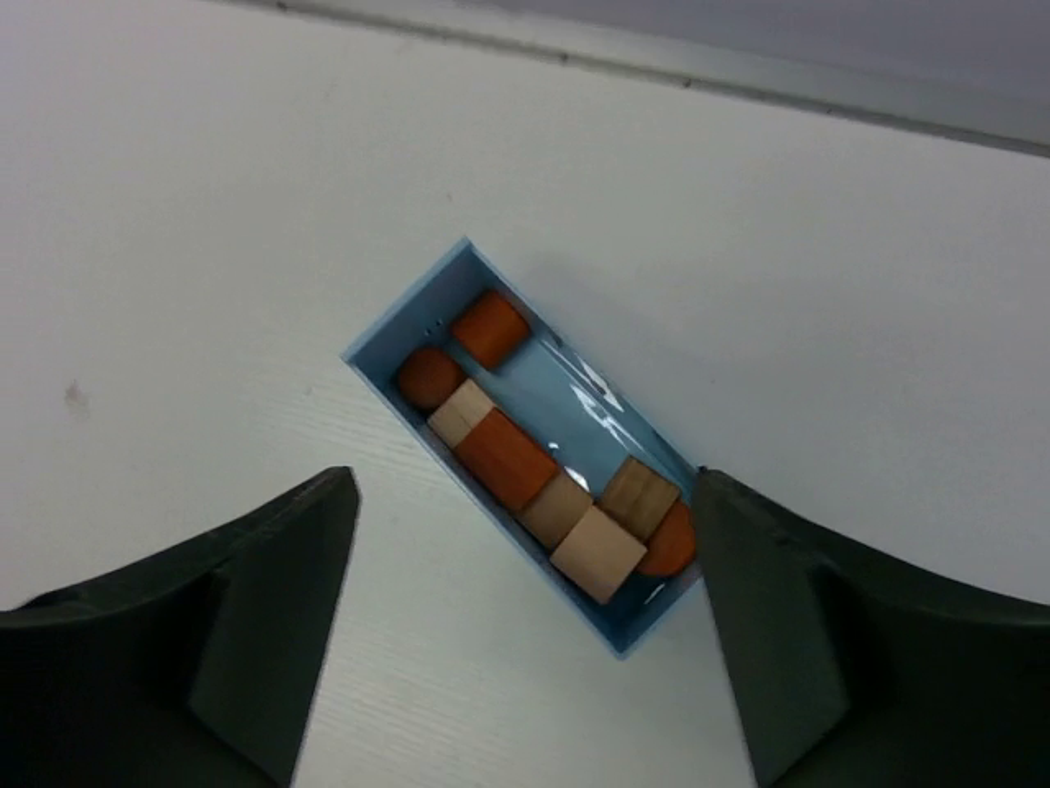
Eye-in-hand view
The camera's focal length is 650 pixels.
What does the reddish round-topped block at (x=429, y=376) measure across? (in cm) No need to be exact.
I'd say 3 cm.
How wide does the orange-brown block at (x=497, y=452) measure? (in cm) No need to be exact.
It's about 3 cm across.
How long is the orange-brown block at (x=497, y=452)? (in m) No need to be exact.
That's around 0.04 m.
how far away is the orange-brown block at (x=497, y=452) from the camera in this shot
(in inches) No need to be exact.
Looks like 12 in.
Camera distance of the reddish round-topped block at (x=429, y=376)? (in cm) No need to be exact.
The reddish round-topped block at (x=429, y=376) sits about 32 cm away.
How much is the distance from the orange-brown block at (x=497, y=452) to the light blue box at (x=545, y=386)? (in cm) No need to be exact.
Best guess: 5 cm.
